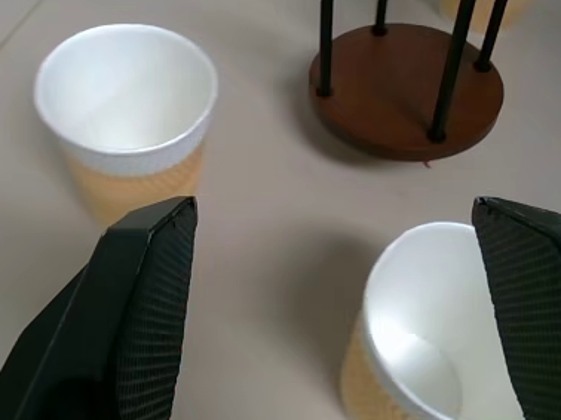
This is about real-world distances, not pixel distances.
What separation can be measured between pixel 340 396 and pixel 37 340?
216 millimetres

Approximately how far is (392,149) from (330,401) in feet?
0.400

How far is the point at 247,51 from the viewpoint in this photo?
37.1 centimetres

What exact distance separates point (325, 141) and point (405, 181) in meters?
0.051

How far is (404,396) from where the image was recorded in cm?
18.0

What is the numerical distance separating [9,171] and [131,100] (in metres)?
0.087

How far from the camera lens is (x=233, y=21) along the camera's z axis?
38.5cm

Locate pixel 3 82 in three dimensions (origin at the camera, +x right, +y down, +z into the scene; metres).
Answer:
(-0.165, -0.076, 0.342)

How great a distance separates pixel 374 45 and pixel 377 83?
3.1 centimetres

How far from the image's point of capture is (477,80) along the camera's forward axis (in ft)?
1.034

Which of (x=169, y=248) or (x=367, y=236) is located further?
(x=367, y=236)

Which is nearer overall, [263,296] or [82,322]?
[82,322]

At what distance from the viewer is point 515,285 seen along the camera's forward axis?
3.52 inches

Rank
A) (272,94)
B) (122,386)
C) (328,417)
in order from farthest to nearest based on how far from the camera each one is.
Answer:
(272,94) > (328,417) > (122,386)

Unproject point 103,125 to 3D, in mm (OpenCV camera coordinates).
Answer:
(-85, -41, 279)

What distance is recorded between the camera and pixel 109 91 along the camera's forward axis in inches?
10.71

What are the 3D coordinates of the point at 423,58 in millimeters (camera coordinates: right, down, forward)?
(81, -86, 327)

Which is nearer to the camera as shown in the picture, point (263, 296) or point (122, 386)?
point (122, 386)

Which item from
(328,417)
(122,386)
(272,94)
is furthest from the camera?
(272,94)

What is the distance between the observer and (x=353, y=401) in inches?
9.28

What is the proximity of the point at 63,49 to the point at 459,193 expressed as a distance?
21.8 centimetres

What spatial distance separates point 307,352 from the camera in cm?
27.3

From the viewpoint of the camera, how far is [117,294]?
0.068m
